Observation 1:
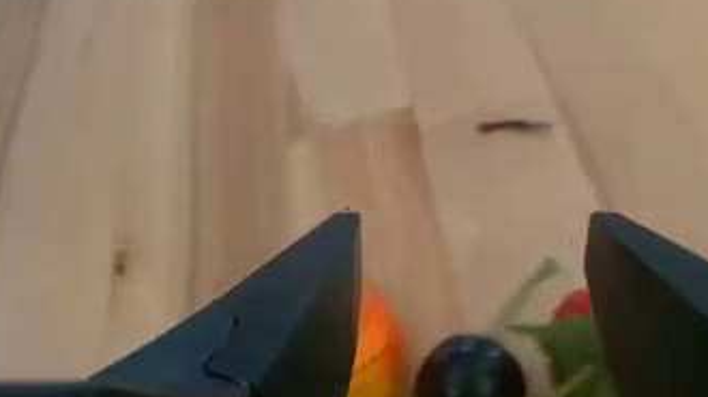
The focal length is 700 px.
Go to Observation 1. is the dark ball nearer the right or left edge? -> right
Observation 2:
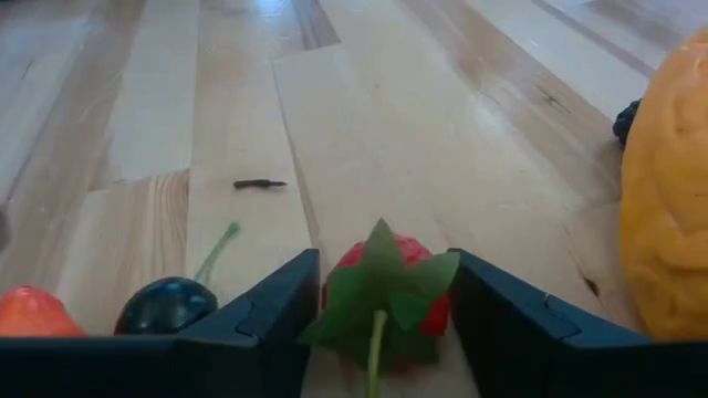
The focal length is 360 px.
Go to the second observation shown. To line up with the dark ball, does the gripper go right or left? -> left
